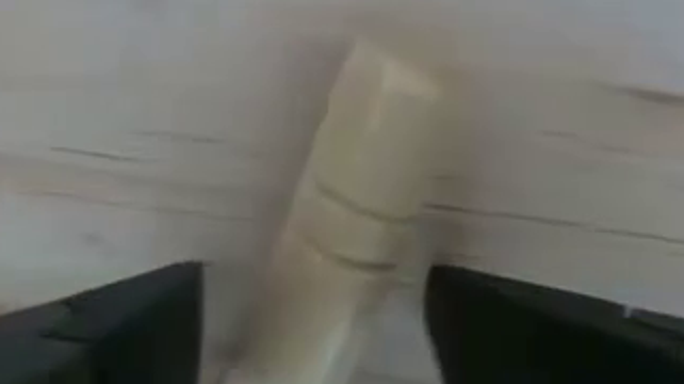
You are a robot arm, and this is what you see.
Query: what is distance of point x=431, y=370 to the camera
Result: ~115 millimetres
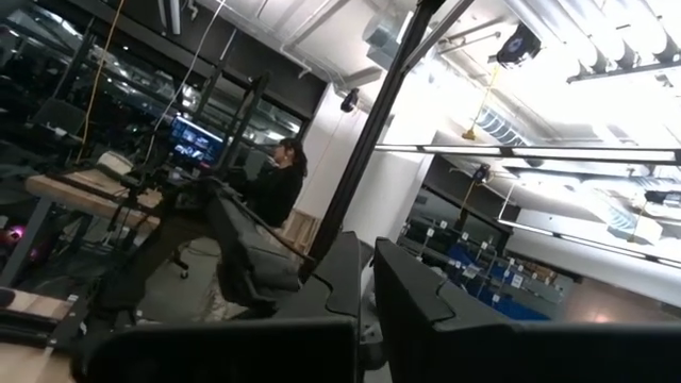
Query: what is distance of point x=525, y=104 to the camera
Result: ~3192 millimetres
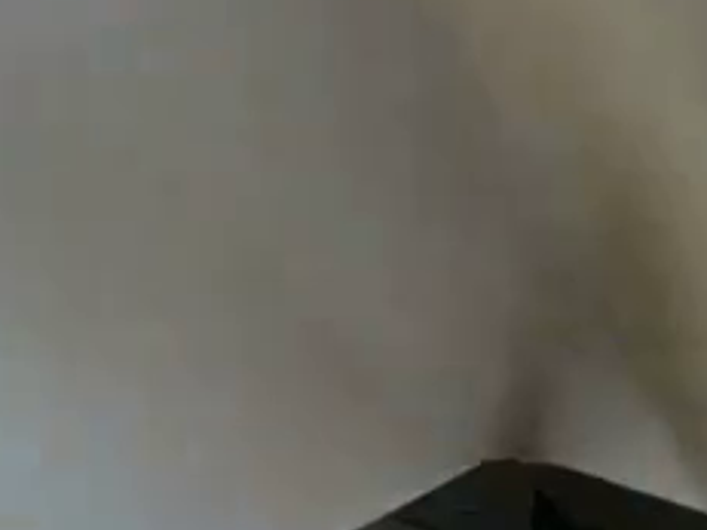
Query: what is distance of point x=7, y=127 to the camera
Result: ~99 millimetres
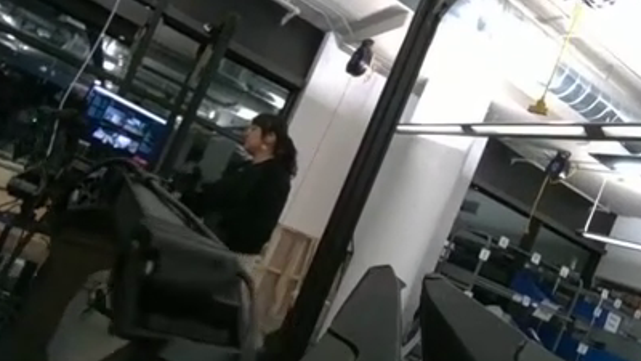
Query: what is distance of point x=571, y=312 to the camera
Result: ~4723 millimetres
